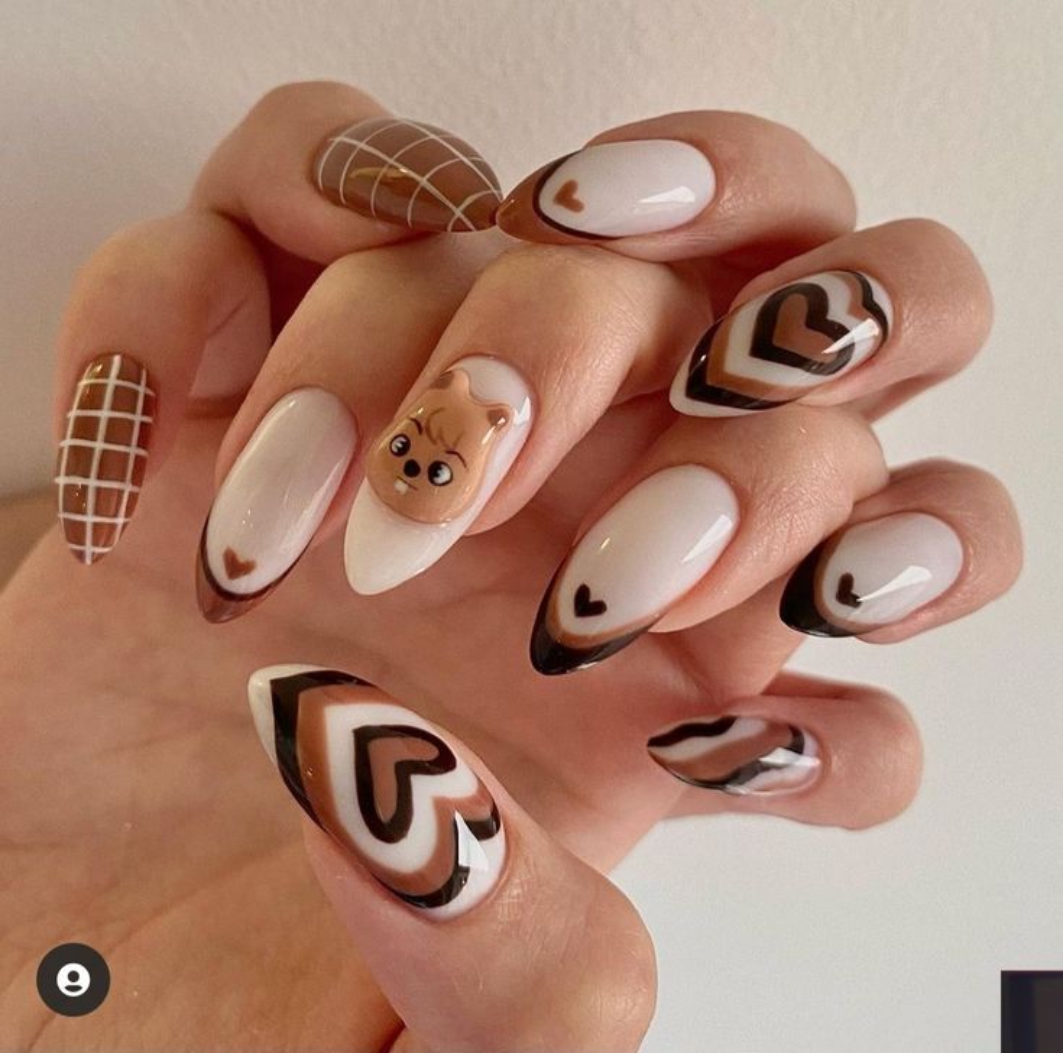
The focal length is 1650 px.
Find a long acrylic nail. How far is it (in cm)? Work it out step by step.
Pixel: (381, 784)
Edge pixels: (265, 668), (488, 891)
Apparent size = √((488 - 265)² + (891 - 668)²) = 315 px
Real size ≈ 2.3 cm
Depth = focal length × real size / apparent size = 1650 × 2.3 / 315 = 12.0 cm
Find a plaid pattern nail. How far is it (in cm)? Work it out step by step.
Pixel: (103, 454)
Edge pixels: (86, 563), (122, 355)
Apparent size = √((122 - 86)² + (563 - 355)²) = 211 px
Real size ≈ 1.8 cm
Depth = focal length × real size / apparent size = 1650 × 1.8 / 211 = 14.1 cm
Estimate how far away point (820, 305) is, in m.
0.132
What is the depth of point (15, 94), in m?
0.153
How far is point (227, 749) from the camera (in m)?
0.166
